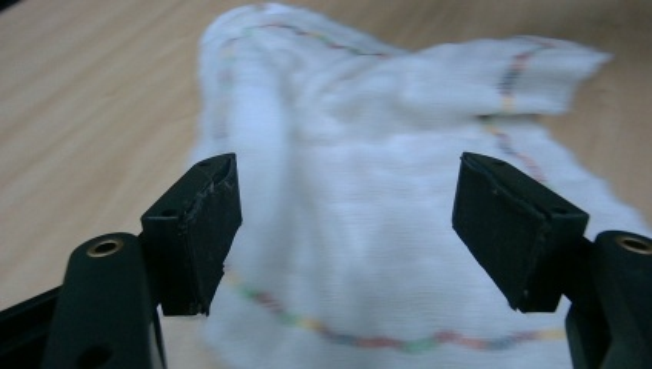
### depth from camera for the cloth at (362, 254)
16.6 cm

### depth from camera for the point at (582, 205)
17.5 cm

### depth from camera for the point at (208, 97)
23.2 cm

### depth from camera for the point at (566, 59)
23.5 cm

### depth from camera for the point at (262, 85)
23.6 cm

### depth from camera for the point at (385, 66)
24.0 cm

